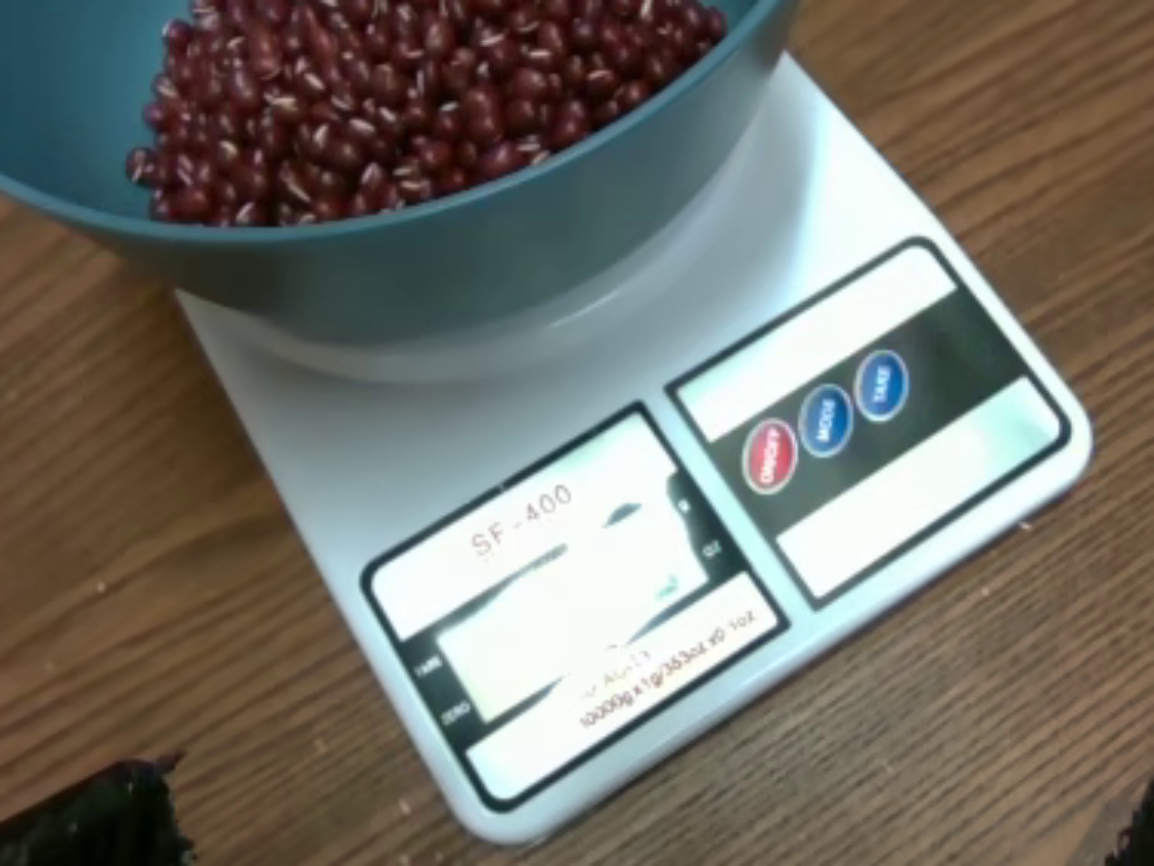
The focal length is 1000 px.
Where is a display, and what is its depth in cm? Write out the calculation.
Location: (575, 600)
Edge pixels: (424, 697), (711, 509)
Span in the image = √((711 − 424)² + (697 − 509)²) = 343 px
Physical span ≈ 6.8 cm
Distance = focal length × physical span ÷ span in the image = 1000 × 6.8 ÷ 343 = 19.8 cm
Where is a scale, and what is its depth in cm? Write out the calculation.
Location: (621, 492)
Edge pixels: (331, 585), (947, 233)
Span in the image = √((947 − 331)² + (585 − 233)²) = 709 px
Physical span ≈ 15.2 cm
Distance = focal length × physical span ÷ span in the image = 1000 × 15.2 ÷ 709 = 21.4 cm
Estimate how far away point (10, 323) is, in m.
0.25
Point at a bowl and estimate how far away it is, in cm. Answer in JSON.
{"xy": [7, 7], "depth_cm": 18.7}
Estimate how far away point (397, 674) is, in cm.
19.5
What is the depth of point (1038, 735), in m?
0.20
